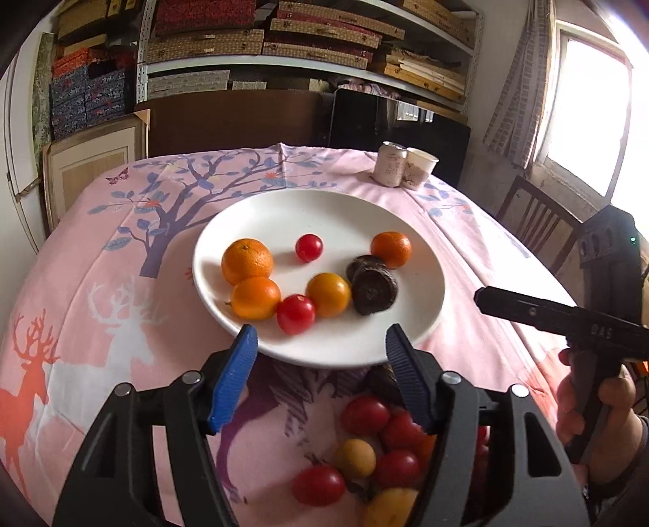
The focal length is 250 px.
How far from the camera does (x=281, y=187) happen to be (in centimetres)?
42.0

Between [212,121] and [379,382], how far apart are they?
3.890 feet

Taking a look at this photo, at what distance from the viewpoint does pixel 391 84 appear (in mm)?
1068

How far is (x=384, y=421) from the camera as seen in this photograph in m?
0.139

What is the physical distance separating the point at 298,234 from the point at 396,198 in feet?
0.835

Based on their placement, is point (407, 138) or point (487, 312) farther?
point (407, 138)

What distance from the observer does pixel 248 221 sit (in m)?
0.287

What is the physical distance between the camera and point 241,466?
117 millimetres

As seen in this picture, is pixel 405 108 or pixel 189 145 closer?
pixel 189 145

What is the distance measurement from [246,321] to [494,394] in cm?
17.0

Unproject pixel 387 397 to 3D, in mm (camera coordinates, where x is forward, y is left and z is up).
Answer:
(147, -45, -88)

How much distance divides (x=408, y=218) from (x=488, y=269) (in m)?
0.161

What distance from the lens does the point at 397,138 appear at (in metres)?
1.165

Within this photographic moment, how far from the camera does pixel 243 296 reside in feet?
0.592

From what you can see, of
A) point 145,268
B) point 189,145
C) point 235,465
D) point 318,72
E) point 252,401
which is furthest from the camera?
point 318,72

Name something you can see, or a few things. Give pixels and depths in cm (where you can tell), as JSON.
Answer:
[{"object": "paper cup", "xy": [420, 168], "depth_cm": 48.1}, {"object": "wooden chair", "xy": [535, 226]}, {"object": "red tomato", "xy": [295, 314], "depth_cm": 18.2}, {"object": "dark brown fruit", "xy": [373, 290], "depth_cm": 21.1}, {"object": "drink can", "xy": [389, 163], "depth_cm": 47.5}, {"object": "white plate", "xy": [422, 324], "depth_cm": 19.9}]

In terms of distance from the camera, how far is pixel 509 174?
3.666ft

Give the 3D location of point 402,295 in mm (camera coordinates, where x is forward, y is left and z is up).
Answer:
(251, -86, -30)
